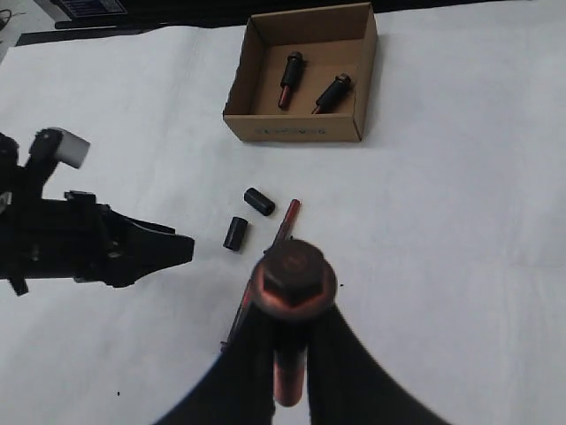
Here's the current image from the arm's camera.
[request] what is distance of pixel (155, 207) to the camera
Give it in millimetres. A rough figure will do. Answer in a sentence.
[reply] It's 546 millimetres away.
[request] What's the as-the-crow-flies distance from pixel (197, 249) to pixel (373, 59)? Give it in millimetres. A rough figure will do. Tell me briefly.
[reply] Roughly 310 millimetres in a straight line.
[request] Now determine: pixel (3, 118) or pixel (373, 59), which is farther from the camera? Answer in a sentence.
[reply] It's pixel (3, 118).
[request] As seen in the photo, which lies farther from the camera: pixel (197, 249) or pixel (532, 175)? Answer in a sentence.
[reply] Pixel (197, 249) lies farther out.
